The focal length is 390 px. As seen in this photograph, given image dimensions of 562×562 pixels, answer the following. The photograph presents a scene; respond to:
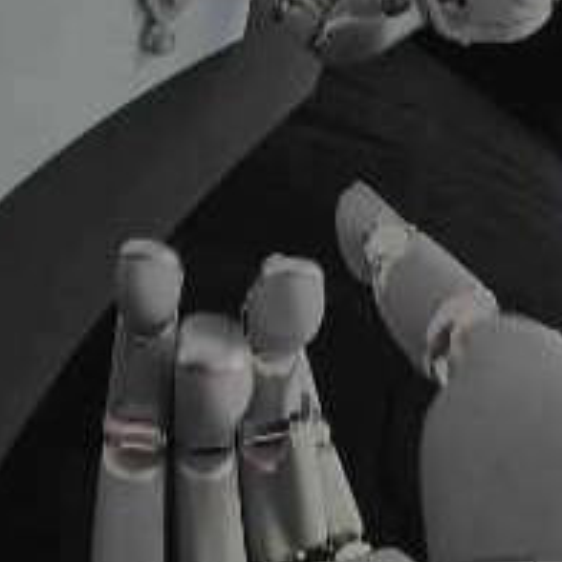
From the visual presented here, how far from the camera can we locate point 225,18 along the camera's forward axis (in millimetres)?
344

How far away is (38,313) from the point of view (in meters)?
0.28

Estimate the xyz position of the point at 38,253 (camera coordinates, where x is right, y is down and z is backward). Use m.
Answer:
(-0.176, -0.019, -0.259)

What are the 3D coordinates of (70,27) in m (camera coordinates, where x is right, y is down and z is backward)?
(-0.122, -0.113, -0.192)

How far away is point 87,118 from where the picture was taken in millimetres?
238

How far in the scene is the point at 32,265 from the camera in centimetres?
25.7

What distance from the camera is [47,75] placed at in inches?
7.56

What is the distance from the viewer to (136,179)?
35.0cm

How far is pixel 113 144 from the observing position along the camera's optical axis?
0.30 meters

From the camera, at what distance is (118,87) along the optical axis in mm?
253

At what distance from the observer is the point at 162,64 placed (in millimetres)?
287

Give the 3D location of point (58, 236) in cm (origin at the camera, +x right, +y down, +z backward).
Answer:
(-16.9, -2.9, -27.6)
